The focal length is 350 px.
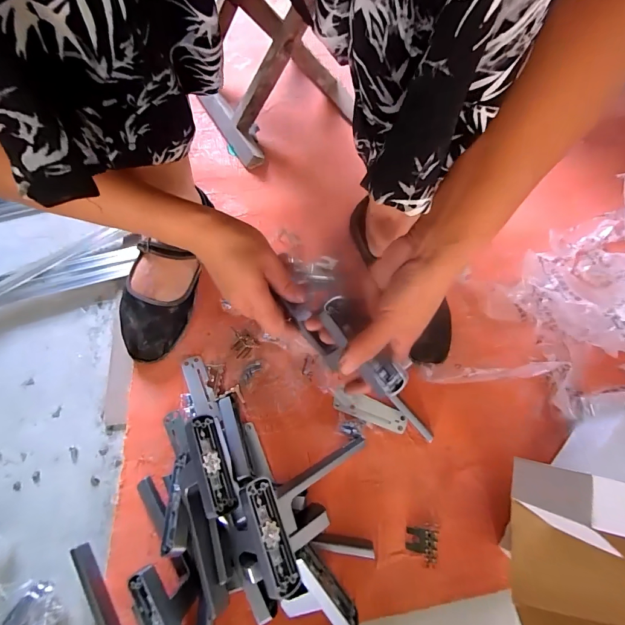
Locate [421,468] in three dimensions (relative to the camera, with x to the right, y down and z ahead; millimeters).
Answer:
(135, 193, 437)

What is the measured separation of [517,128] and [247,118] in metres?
0.482

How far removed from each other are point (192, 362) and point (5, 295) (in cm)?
30.0

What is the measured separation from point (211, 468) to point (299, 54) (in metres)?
0.616

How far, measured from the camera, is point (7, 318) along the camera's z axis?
1.671 feet

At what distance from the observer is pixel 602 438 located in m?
0.408

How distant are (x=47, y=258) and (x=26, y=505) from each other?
338 mm

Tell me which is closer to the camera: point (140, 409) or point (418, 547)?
point (418, 547)

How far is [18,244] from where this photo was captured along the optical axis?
54.7 cm

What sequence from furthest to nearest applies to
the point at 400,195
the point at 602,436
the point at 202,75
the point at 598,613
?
the point at 602,436, the point at 598,613, the point at 202,75, the point at 400,195

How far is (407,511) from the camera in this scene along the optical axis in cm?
41.9

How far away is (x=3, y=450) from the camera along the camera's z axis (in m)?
0.442

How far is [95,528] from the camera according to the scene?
41.4 cm

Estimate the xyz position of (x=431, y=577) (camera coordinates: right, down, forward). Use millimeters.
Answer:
(132, 294, 393)

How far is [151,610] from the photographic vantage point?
13.68 inches

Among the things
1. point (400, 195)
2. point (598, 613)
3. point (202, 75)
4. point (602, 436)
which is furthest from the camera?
point (602, 436)

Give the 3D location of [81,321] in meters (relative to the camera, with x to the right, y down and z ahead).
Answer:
(-0.333, 0.013, 0.510)

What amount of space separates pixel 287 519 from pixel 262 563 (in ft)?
0.153

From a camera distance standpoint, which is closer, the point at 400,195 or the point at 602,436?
the point at 400,195

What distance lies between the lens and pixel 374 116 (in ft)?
0.890

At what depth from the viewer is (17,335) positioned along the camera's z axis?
502 mm

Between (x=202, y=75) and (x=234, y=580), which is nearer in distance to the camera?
(x=202, y=75)

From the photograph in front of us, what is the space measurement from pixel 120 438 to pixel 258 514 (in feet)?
0.737
